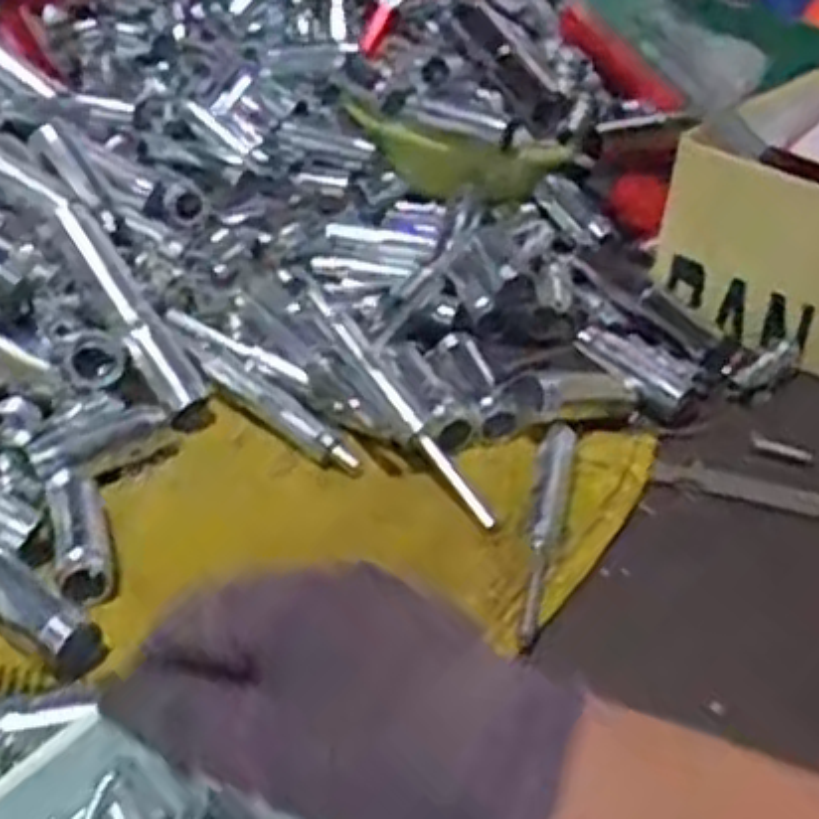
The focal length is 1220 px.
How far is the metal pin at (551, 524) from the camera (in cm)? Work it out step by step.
Opposite edges: (557, 423), (528, 649)
Physical span ~ 10.4 cm
Apparent span = sqrt((557 - 528)**2 + (649 - 423)**2) = 228 px
Depth = focal length * physical span / apparent span = 1220 * 10.4 / 228 = 55.6 cm
